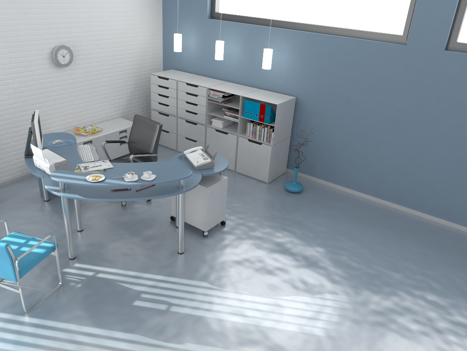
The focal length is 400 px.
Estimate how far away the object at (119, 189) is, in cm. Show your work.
Opposite edges: (110, 190), (130, 189)
Physical span: about 18.3 cm
Span in pixels = sqrt((130 - 110)^2 + (190 - 189)^2) = 20 px
Depth = focal length * physical span / span in pixels = 400 * 18.3 / 20 = 366.0 cm
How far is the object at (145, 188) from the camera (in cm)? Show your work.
Opposite edges: (135, 191), (155, 184)
Physical span: about 18.9 cm
Span in pixels = sqrt((155 - 135)^2 + (191 - 184)^2) = 21 px
Depth = focal length * physical span / span in pixels = 400 * 18.9 / 21 = 360.0 cm
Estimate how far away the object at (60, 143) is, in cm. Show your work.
Opposite edges: (47, 144), (74, 141)
Physical span: about 30.8 cm
Span in pixels = sqrt((74 - 47)^2 + (144 - 141)^2) = 27 px
Depth = focal length * physical span / span in pixels = 400 * 30.8 / 27 = 456.3 cm
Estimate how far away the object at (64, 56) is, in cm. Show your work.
Opposite edges: (62, 45), (62, 67)
Physical span: about 29.0 cm
Span in pixels = 67 - 45 = 22 px
Depth = focal length * physical span / span in pixels = 400 * 29.0 / 22 = 527.3 cm
